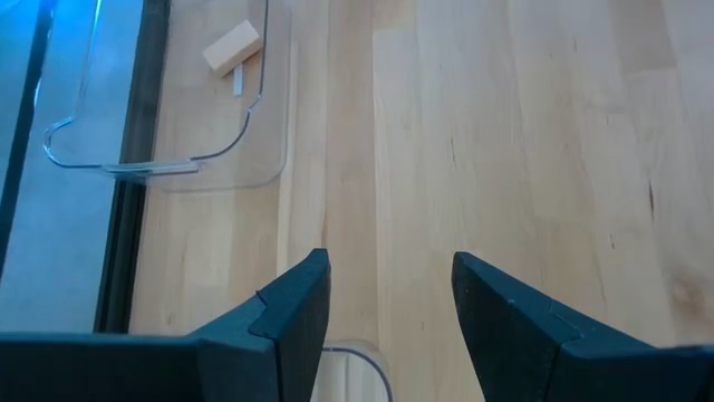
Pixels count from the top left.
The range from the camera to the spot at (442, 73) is 371 millimeters.
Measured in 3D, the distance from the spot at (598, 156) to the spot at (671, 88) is 96 millimeters.
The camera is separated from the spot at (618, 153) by 326 millimeters.
